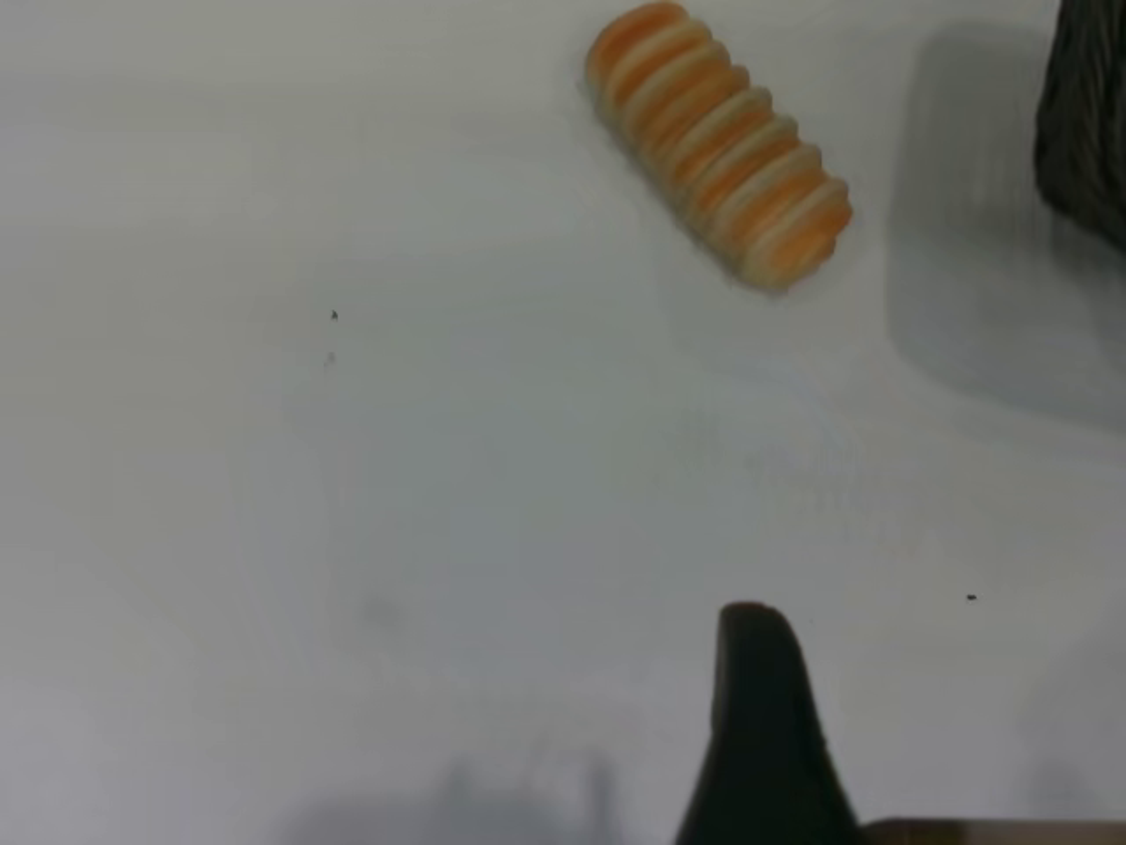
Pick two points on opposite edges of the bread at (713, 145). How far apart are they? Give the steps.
Real size ≈ 6.4 cm
Endpoints: (659, 193), (770, 95)
Apparent size = √((770 − 659)² + (193 − 95)²) = 148 px
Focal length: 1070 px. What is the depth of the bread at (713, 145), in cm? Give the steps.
Depth = focal length × real size ÷ apparent size = 1070 × 6.4 ÷ 148 = 46.3 cm
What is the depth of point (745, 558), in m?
0.45
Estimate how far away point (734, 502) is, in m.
0.46
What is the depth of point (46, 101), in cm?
49.6
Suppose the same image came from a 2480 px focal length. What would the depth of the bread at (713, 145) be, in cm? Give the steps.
Depth = focal length × real size ÷ apparent size = 2480 × 6.4 ÷ 148 = 107.2 cm
